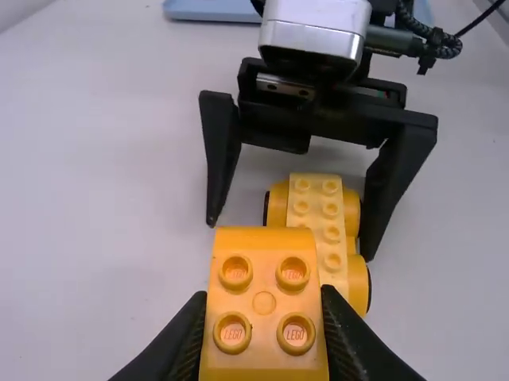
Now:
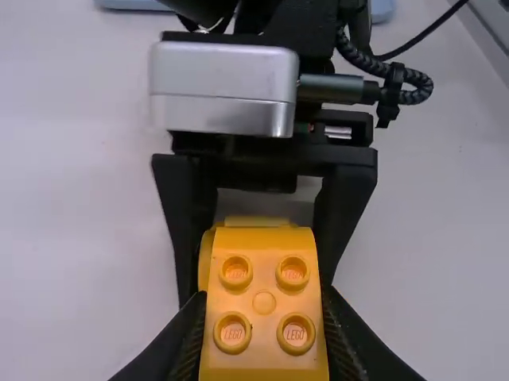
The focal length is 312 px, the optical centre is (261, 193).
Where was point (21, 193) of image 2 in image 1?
[114, 163]
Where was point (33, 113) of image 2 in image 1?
[118, 103]
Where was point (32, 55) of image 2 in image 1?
[113, 57]
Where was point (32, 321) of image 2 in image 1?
[130, 256]
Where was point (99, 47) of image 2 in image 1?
[167, 51]
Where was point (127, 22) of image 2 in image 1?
[190, 32]
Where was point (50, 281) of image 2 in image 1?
[142, 229]
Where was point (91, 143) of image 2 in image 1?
[166, 127]
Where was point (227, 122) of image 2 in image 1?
moved
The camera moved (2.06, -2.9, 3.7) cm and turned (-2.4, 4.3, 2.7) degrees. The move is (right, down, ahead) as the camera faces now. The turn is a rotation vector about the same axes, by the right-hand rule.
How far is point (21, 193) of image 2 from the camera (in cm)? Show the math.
Same point in image 1: (114, 163)
Lens distortion: small
With the camera's turn undone = (114, 163) rotated by (2.4, -4.3, -2.7) degrees = (82, 156)
Parallax in x = 82 − 21 = 61 px
Pixels from centre = 82 − 261 = -179 px
Depth = (focal length × move right − pixels from centre × move ahead) / parallax = (312 × 2.06 − (-179) × 3.7) / 61 = (642.72 − (-662.3)) / 61 = 1305.02 / 61 = 21.4 cm
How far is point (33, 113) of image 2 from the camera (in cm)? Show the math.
Same point in image 1: (118, 103)
Lens distortion: small
With the camera's turn undone = (118, 103) rotated by (2.4, -4.3, -2.7) degrees = (82, 93)
Parallax in x = 82 − 33 = 49 px
Pixels from centre = 82 − 261 = -179 px
Depth = (focal length × move right − pixels from centre × move ahead) / parallax = (312 × 2.06 − (-179) × 3.7) / 49 = (642.72 − (-662.3)) / 49 = 1305.02 / 49 = 26.6 cm
